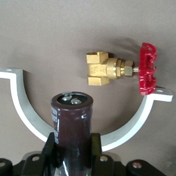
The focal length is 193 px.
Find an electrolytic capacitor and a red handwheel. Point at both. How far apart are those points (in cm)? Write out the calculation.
Electrolytic capacitor: at (72, 135), depth ≈ 13.3 cm
Red handwheel: at (147, 69), depth ≈ 17.1 cm
Difference across the image ≈ 8.0 cm
Depth difference = 17.1 − 13.3 = 3.8 cm
Total distance = √(difference across the image² + depth difference²) = √(8.0² + 3.8²) = 8.9 cm
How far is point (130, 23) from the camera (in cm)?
20.7
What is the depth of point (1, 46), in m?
0.24
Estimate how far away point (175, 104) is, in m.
0.22
